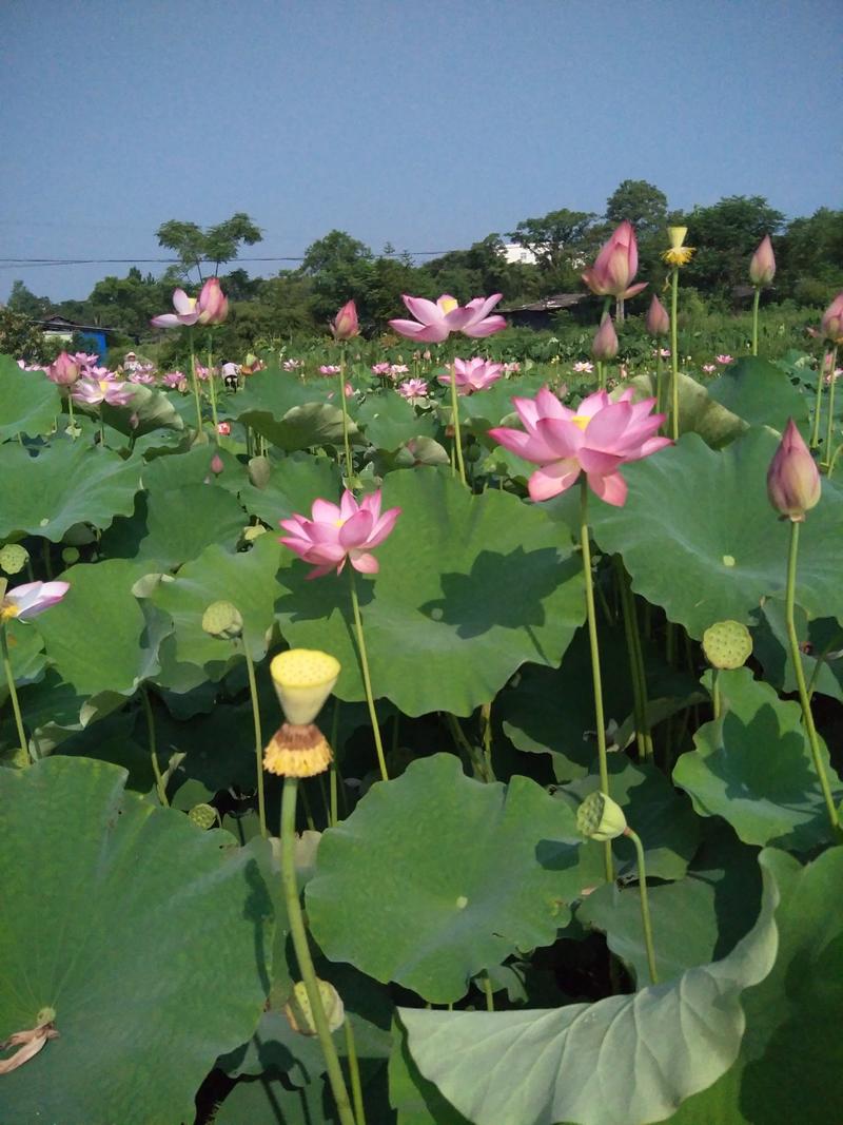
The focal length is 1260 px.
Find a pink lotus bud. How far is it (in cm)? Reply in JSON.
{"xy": [792, 476], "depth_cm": 148.7}
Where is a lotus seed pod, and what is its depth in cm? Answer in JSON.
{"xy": [304, 683], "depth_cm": 111.0}
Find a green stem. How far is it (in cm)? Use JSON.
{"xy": [593, 657], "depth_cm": 162.1}
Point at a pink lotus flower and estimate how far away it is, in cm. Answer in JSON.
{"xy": [582, 441], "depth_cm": 155.3}
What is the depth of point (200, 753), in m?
2.152
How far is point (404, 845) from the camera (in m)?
1.629
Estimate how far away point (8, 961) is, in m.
1.488
